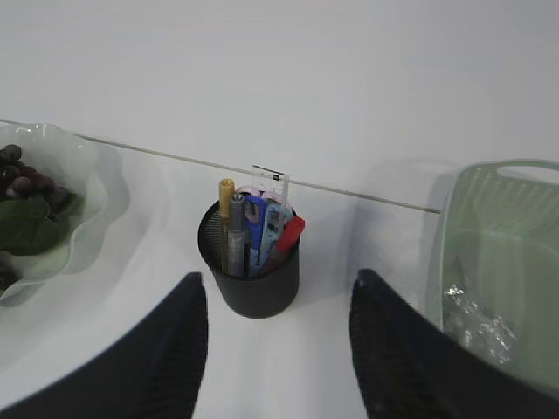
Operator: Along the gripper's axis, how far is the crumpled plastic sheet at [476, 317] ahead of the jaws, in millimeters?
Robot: about 176mm
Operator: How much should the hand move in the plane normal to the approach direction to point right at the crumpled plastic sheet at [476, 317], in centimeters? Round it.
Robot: right 17cm and down 17cm
